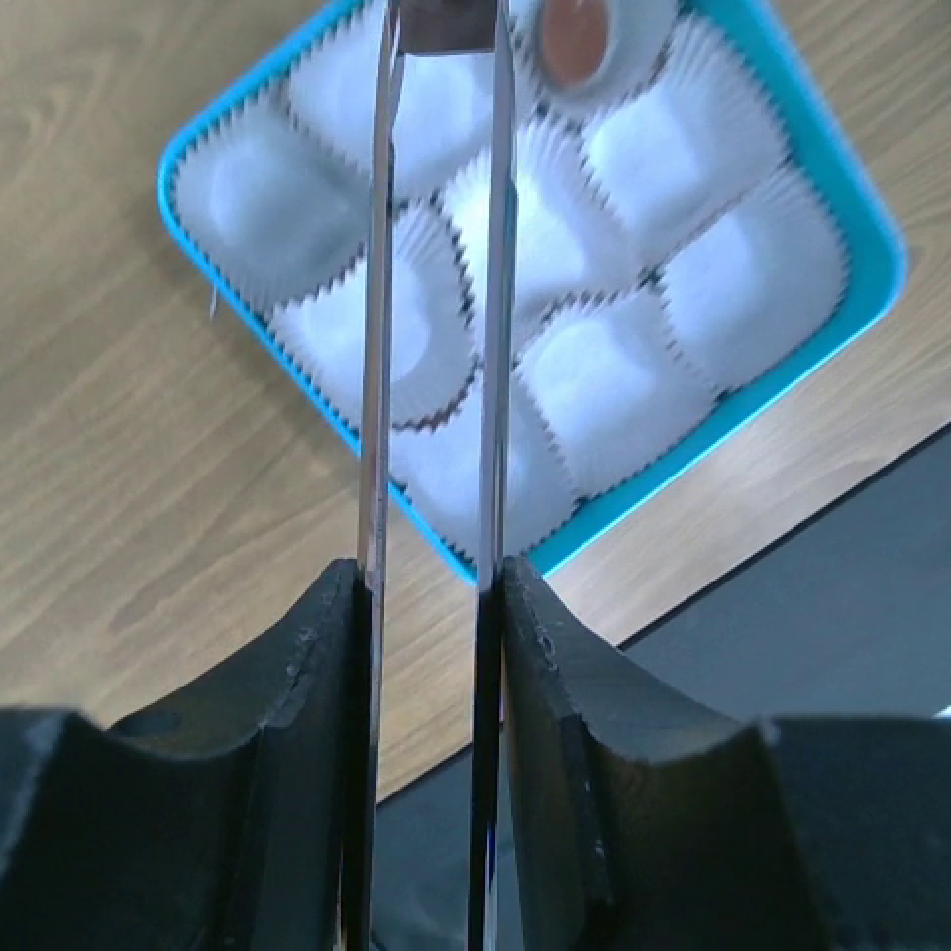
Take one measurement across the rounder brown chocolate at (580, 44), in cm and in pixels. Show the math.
Physical size ≈ 2.5 cm
Edges: (537, 44), (609, 44)
Size in the image = 609 − 537 = 72 px
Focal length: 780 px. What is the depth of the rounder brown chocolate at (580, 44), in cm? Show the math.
Depth = focal length × physical size ÷ size in the image = 780 × 2.5 ÷ 72 = 27.1 cm
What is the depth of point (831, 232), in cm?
27.9
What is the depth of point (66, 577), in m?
0.31
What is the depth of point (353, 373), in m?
0.28
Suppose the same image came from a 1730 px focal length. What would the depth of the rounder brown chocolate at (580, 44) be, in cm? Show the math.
Depth = focal length × physical size ÷ size in the image = 1730 × 2.5 ÷ 72 = 60.1 cm
